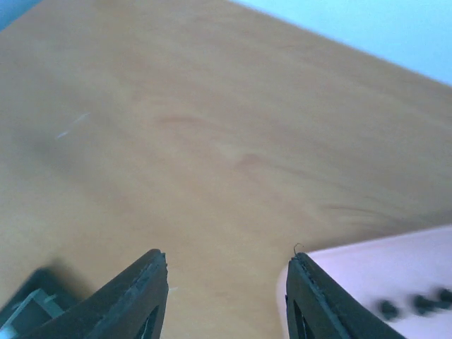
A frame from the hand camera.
How far forward along the approach axis does the pink tray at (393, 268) sit relative to the gripper's fingertips?
10.2 cm
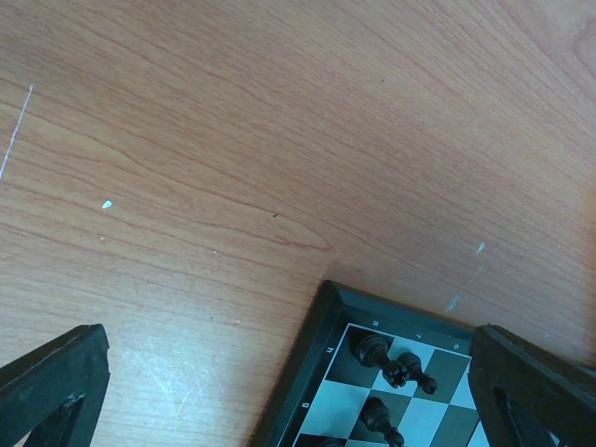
How far forward along the approach axis does the board at (324, 387) sit relative to the gripper's fingertips?
7.2 cm
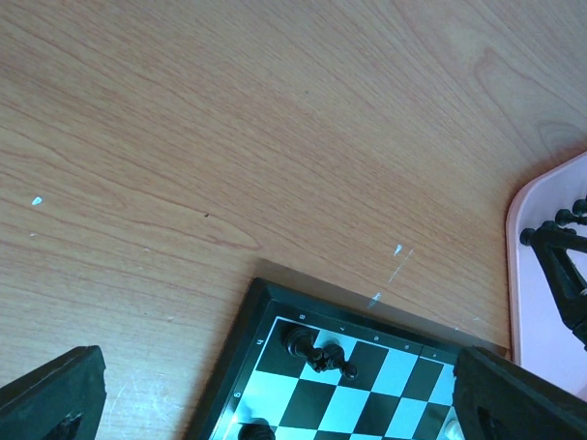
How far forward along the approach axis does the pink rounded plastic tray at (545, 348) sit relative to the gripper's fingertips?
22.8 cm
